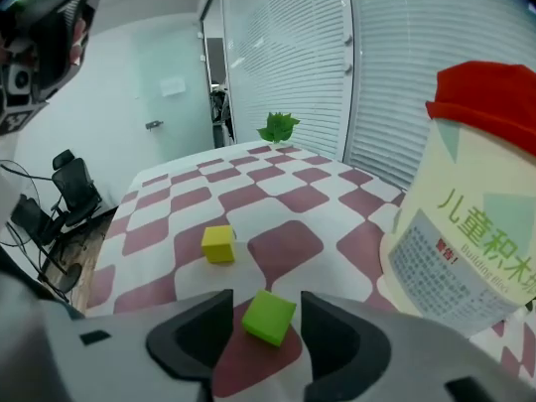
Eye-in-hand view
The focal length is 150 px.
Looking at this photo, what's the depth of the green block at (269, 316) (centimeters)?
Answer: That's 9.7 cm.
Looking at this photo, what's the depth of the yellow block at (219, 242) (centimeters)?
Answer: That's 15.2 cm.
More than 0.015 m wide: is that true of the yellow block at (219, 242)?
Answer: Yes.
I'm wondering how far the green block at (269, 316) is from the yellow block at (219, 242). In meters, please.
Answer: Approximately 0.087 m.
